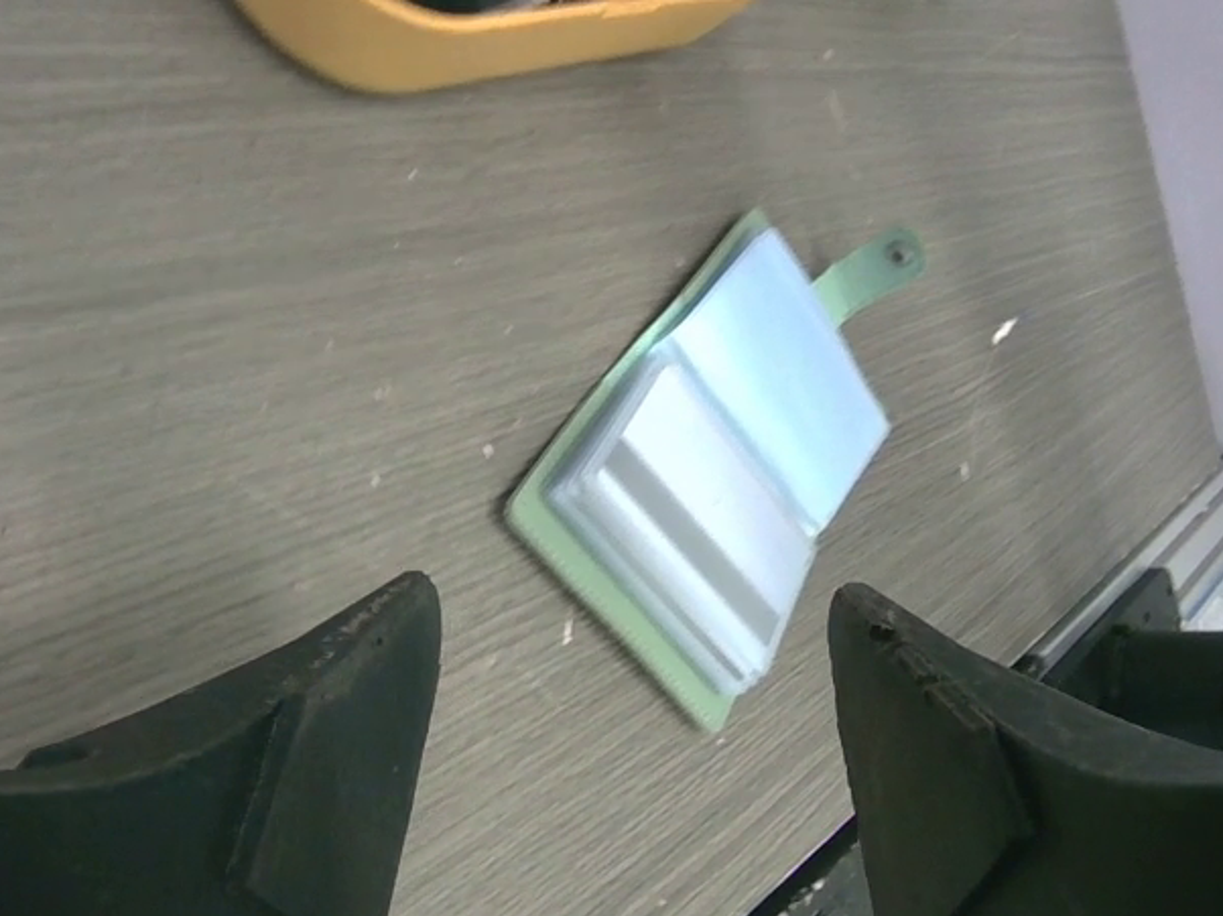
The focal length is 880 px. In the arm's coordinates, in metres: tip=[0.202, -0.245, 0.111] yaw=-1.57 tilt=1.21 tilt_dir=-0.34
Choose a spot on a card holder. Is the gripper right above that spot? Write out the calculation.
Card holder: at (699, 478)
Going straight down, the gripper lands at: (385, 625)
Gap right in the image ≈ 0.095 m
Gap up in the image ≈ 0.049 m
Image right, in the arm's axes = (cos(yaw), sin(yaw)) = (cos(-1.57), sin(-1.57)) = (0.001, -1.000)
Image up, in the arm's axes = (-sin(yaw), cos(yaw)) = (1.000, 0.001)
Move = gap right × image right + gap up × image up = 0.095 × (0.001, -1.000) + 0.049 × (1.000, 0.001) = (0.049, -0.095) m
Target = tip + move = (0.202, -0.245) + (0.049, -0.095) = (0.251, -0.340) m
Distance to move = √(0.049² + (-0.095)²) = 0.107 m
Lined up (within 0.02 m)? 0.107 ≥ 0.02, so no
